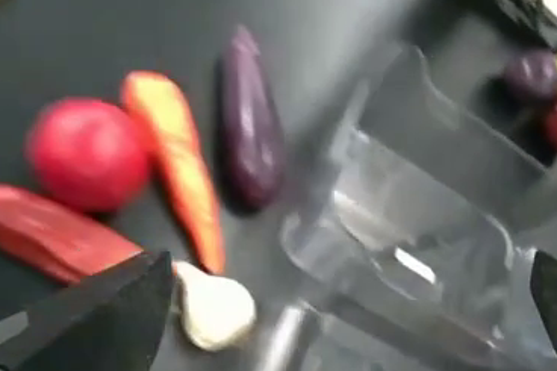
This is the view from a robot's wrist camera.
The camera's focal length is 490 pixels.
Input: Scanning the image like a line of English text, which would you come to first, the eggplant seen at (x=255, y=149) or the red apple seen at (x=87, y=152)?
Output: The red apple.
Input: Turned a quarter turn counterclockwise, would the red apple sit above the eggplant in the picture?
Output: No.
